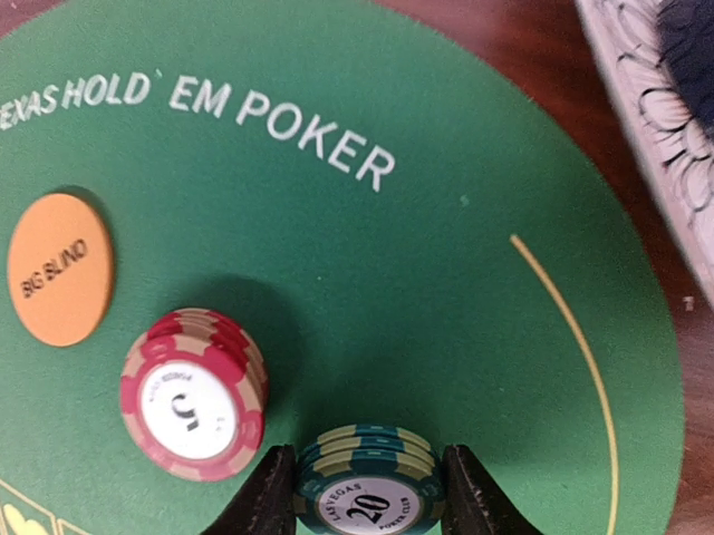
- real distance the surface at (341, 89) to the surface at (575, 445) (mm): 134
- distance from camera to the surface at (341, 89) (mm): 99
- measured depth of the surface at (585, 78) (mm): 104
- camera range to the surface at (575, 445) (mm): 102
